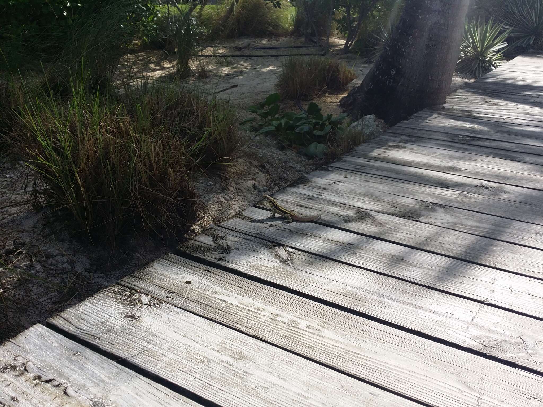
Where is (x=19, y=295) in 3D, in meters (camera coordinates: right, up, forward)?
(-1.27, -0.46, 2.31)

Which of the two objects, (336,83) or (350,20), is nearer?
(336,83)

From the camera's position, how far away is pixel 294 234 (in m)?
2.20

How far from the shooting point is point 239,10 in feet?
32.5

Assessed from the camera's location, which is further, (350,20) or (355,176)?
(350,20)

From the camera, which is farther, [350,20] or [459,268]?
[350,20]

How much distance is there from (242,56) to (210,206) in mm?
6129

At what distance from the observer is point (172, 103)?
3.77 m

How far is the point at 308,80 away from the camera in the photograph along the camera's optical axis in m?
5.99

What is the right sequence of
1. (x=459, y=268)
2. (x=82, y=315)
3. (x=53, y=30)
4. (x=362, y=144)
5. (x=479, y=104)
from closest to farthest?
(x=82, y=315) < (x=459, y=268) < (x=362, y=144) < (x=479, y=104) < (x=53, y=30)

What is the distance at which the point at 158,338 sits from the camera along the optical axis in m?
1.49

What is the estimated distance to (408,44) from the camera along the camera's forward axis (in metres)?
4.66

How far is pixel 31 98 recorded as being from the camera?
3.56m

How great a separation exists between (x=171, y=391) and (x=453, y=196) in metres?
1.95

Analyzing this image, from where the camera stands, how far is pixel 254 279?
1838 millimetres

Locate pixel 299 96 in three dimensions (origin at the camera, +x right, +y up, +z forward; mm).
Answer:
(365, 1414, 6055)

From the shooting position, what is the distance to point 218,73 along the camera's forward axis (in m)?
7.43

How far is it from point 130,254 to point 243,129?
7.73ft

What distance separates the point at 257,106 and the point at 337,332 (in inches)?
149

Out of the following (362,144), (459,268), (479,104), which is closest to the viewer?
(459,268)

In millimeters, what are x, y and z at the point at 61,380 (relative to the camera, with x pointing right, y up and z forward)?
(-594, -502, 1303)

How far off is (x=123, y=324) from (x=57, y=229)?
1.39 m

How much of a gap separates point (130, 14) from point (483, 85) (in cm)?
484
